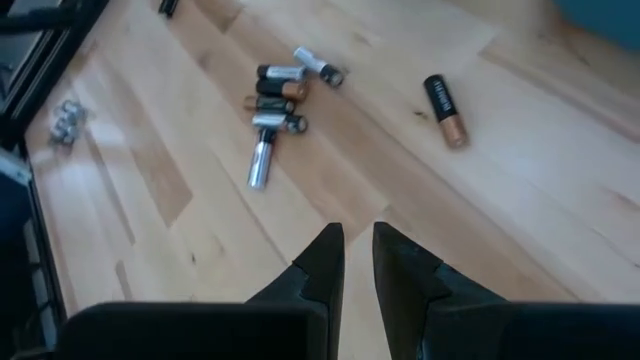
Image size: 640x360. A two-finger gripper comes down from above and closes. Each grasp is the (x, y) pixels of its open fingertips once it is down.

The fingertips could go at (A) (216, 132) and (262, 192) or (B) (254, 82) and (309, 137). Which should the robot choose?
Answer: B

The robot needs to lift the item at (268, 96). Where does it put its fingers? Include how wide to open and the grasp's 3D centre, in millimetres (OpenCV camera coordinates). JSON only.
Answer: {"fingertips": [[253, 130], [313, 48]], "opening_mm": 88, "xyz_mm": [-37, -82, 282]}

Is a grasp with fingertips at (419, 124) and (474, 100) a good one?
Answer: Yes

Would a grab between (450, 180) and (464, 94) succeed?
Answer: No

